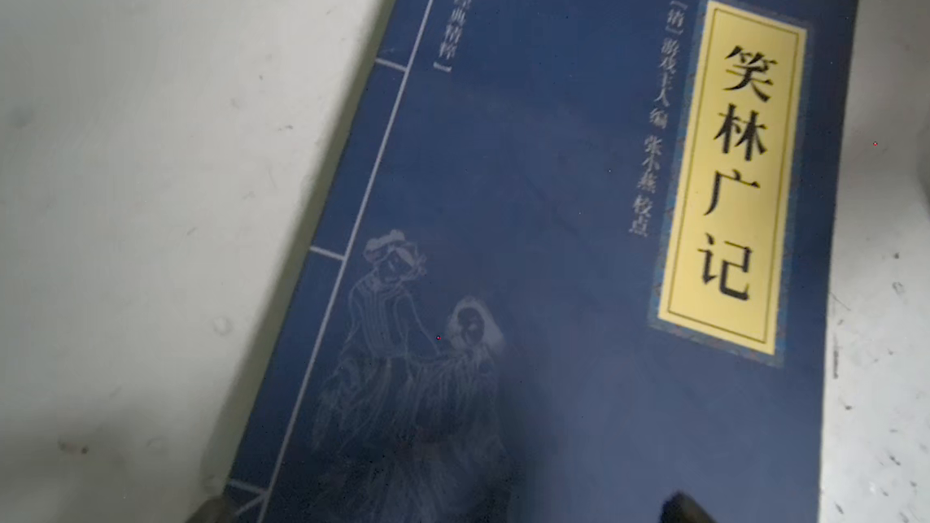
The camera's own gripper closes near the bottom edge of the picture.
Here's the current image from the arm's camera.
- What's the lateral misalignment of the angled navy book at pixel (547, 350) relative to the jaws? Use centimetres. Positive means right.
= +2.4
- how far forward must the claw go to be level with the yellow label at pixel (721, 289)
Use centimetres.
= 5.3
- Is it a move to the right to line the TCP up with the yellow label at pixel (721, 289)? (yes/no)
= Yes.
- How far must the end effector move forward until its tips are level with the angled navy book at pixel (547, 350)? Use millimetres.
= 39
